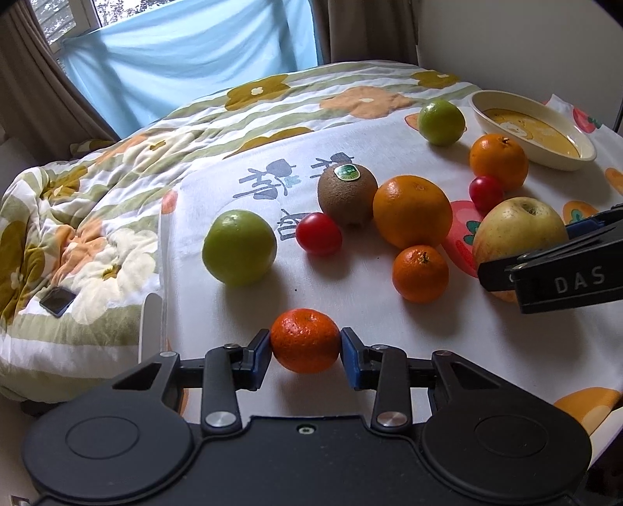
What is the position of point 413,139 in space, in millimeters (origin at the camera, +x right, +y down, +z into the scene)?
(126, -155, 303)

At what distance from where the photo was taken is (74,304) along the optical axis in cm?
48.5

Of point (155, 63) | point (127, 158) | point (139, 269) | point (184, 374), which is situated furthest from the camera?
point (155, 63)

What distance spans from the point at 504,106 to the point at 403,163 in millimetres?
262

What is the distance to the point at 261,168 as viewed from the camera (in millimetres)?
309

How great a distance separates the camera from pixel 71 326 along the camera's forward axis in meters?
0.45

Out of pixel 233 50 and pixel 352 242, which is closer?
pixel 352 242

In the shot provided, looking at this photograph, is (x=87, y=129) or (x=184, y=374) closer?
(x=184, y=374)

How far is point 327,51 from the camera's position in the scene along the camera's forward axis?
1.21 metres

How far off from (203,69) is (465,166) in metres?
1.48

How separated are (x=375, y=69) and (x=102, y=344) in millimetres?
1307

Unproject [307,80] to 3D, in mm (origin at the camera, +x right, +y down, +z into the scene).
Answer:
(3, -750, 976)

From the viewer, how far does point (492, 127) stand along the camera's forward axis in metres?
0.26

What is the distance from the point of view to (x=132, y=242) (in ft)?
1.93

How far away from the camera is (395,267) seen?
6.88 inches

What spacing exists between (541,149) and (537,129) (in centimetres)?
14.3

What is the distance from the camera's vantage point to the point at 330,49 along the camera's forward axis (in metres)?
1.19
